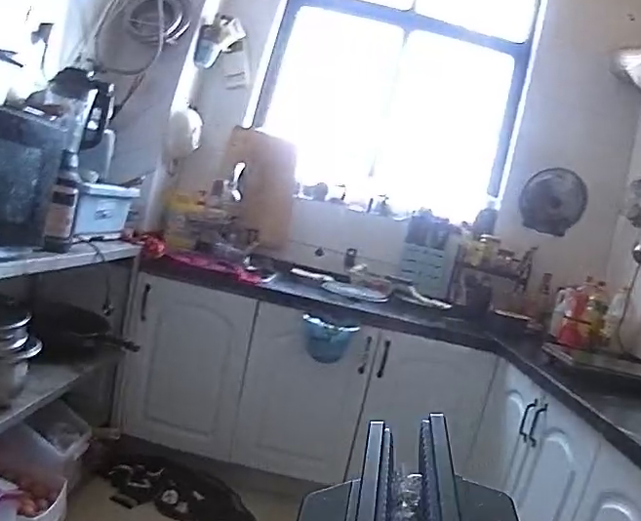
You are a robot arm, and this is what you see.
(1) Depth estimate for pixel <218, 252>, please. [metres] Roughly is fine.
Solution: 2.23
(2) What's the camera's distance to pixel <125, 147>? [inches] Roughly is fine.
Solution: 86
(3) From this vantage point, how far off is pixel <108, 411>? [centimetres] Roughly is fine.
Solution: 195
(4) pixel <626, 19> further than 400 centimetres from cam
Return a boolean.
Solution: false
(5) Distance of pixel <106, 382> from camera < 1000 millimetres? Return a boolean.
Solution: false
